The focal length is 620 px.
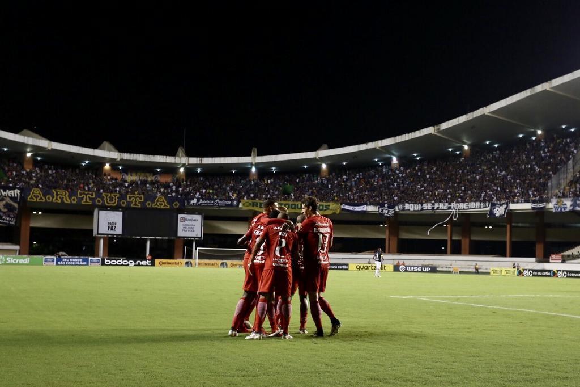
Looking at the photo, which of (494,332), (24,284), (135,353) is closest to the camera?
(135,353)

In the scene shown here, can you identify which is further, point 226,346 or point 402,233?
point 402,233

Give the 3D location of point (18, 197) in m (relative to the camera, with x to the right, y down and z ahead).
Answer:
(-25.58, 0.35, 58.41)

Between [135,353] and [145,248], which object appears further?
[145,248]

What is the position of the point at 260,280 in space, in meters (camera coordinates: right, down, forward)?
(-0.48, 1.40, 10.04)

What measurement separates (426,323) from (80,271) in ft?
99.2

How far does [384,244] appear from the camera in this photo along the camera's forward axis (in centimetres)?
7562

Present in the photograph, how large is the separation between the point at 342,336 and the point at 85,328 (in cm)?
439

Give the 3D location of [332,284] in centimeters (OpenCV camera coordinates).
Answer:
(188, 406, 2762)

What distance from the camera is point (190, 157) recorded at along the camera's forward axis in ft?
254

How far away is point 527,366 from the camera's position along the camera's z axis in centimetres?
749

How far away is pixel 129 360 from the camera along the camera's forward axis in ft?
24.6

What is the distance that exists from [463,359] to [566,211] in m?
48.8

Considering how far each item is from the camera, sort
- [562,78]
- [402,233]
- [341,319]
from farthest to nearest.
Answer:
[402,233], [562,78], [341,319]

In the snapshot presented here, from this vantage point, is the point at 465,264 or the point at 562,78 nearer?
the point at 562,78

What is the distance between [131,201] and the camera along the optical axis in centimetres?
6291

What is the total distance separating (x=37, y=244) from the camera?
71.6 meters

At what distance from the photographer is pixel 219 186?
247 ft

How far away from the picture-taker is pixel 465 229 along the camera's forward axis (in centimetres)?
6306

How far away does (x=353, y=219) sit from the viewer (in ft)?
236

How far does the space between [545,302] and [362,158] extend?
53.9m

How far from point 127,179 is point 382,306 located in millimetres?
64152

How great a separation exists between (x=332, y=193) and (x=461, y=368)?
65454 mm
